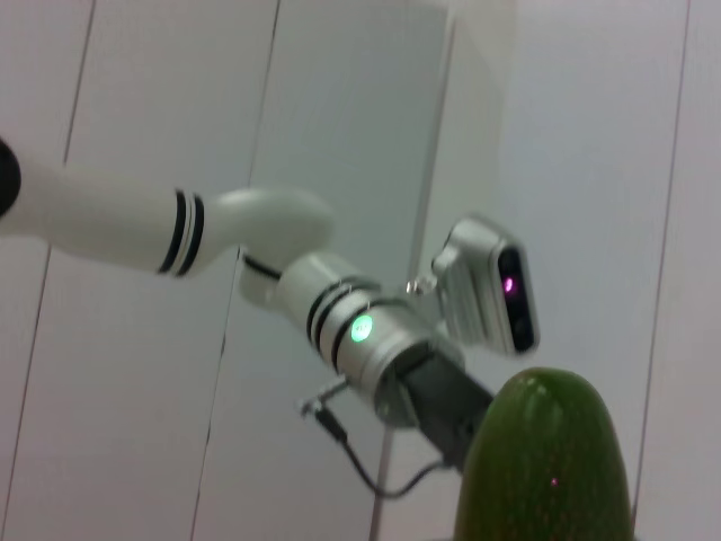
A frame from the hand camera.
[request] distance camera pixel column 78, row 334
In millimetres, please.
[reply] Roughly 1042 mm.
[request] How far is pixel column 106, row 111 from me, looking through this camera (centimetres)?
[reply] 104 cm or so.
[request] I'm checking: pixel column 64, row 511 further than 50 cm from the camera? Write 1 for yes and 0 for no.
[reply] 1
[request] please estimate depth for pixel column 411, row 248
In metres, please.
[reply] It's roughly 1.17 m from the lens.
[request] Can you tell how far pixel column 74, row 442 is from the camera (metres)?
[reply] Pixel column 74, row 442 sits about 1.04 m away.
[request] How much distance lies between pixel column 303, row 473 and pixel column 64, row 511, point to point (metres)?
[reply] Just about 0.36 m.
